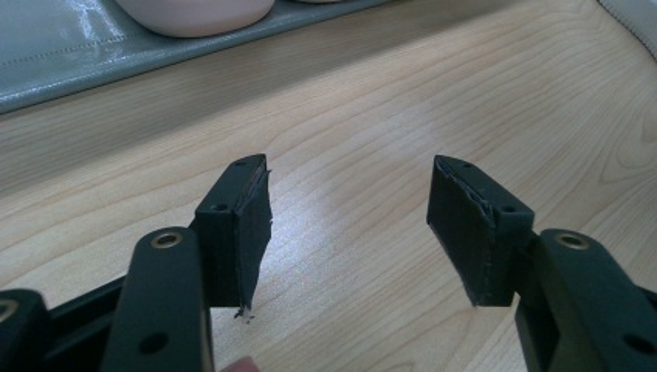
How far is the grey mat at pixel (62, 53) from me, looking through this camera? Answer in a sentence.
The camera is 177 mm from the grey mat at pixel (62, 53).
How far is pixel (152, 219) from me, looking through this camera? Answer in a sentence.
The camera is 149 mm from pixel (152, 219).
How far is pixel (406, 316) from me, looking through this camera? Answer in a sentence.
The camera is 151 mm from pixel (406, 316).
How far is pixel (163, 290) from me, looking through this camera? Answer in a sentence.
The camera is 60 mm from pixel (163, 290).
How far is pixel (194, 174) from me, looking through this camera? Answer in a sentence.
The camera is 164 mm from pixel (194, 174).
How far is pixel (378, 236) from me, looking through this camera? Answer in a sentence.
The camera is 167 mm from pixel (378, 236).
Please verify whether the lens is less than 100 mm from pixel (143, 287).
Yes.
